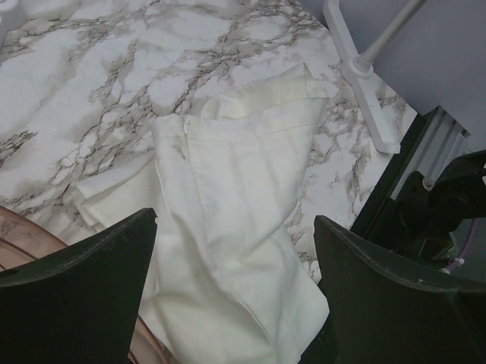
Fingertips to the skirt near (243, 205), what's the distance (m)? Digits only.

0.168

